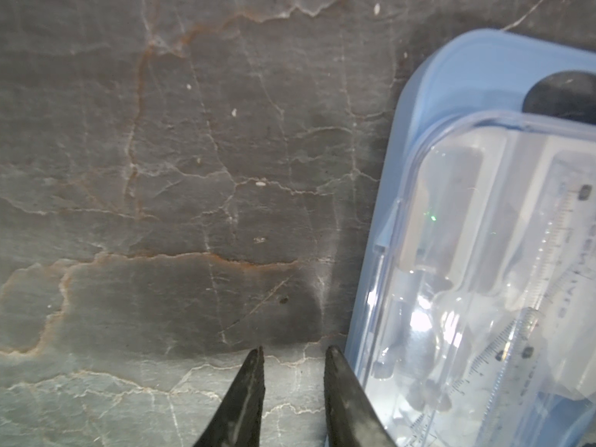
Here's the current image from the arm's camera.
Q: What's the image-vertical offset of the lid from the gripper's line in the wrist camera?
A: 2.6 cm up.
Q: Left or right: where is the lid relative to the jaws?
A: Right.
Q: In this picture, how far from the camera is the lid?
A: About 8.7 cm.
